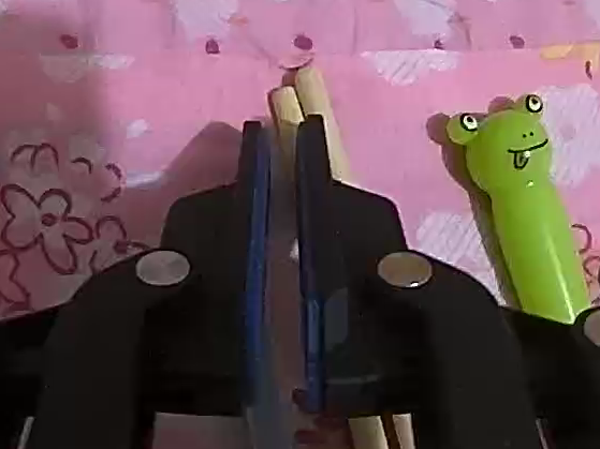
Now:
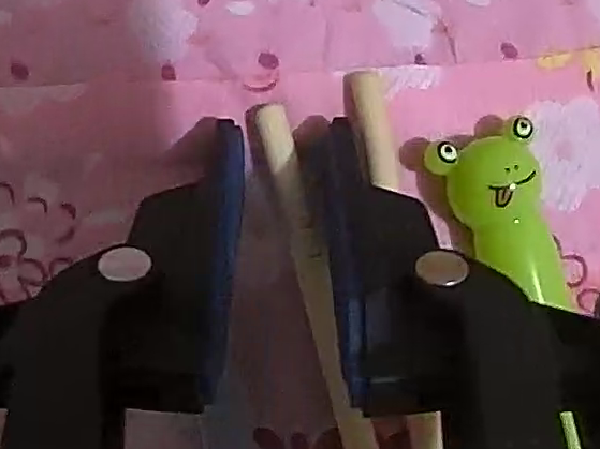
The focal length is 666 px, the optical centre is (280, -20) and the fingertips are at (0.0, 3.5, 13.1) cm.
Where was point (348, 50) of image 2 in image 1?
[374, 36]
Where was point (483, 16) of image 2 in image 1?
[493, 11]
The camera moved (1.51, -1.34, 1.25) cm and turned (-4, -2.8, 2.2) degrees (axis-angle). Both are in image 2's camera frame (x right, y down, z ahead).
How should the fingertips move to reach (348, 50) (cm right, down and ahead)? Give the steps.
Same point in image 1: (374, 36)
Lens distortion: small
With the camera's turn undone = (374, 36) rotated by (4, 2.8, -2.2) degrees = (408, -15)
Parallax in y = -15 - 50 = -65 px
Pixels from centre = -15 - (-20) = 5 px
Depth = (focal length · move down - pixels from centre · move ahead) / parallax = (666 · (-1.34) - 5 · 1.25) / (-65) = (-892.44 - 6.25) / (-65) = -898.69 / (-65) = 13.8 cm
Right of the camera = (x - centre x) · depth / focal length = (348 - 280) · 13.8 / 666 = 1.4 cm
Down from the camera = (y - centre y) · depth / focal length = (50 - (-20)) · 13.8 / 666 = 1.5 cm
From the fingertips = (right, down, depth) - fingertips = (1.4, 1.5, 13.8) - (0.0, 3.5, 13.1) = (1.4, -2.0, 0.7) cm
If I closed now, would that point be between the fingertips? maybe
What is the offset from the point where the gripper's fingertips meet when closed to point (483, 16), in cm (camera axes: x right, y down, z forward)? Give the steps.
Same point in image 1: (493, 11)
Lens distortion: small
With the camera's turn undone = (493, 11) rotated by (4, 2.8, -2.2) degrees = (530, -44)
Parallax in y = -44 - 16 = -60 px
Pixels from centre = -44 - (-20) = -24 px
Depth = (focal length · move down - pixels from centre · move ahead) / parallax = (666 · (-1.34) - (-24) · 1.25) / (-60) = (-892.44 - (-30)) / (-60) = -862.44 / (-60) = 14.4 cm
Right of the camera ≈ 4.6 cm
Down from the camera ≈ 0.8 cm
From the fingertips = (right, down, depth) - fingertips = (4.6, 0.8, 14.4) - (0.0, 3.5, 13.1) = (4.6, -2.7, 1.3) cm
If I closed now, would that point be between the fingertips? no
